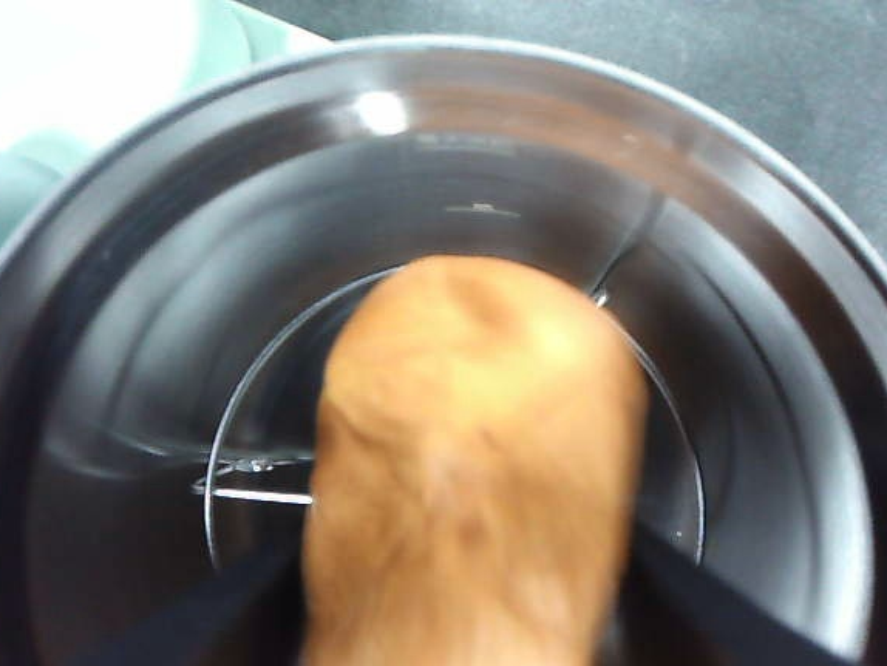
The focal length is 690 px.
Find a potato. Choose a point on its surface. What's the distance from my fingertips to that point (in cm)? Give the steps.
Where the fingertips would meet: at (464, 535), depth ≈ 12.3 cm
Potato: at (470, 495), depth ≈ 8.6 cm
Forward = object depth - fingertip depth = 8.6 - 12.3 = -3.7 cm
Right of the fingertips ≈ 0.0 cm
Down from the fingertips ≈ -1.4 cm
Straight-line distance = √(forward² + right² + down²) = √((-3.7)² + 0.0² + (-1.4)²) = 4.0 cm
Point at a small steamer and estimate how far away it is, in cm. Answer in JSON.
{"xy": [818, 388], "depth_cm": 10.7}
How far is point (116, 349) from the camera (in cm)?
11.6
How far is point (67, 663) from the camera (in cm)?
11.2
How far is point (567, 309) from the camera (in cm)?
9.8
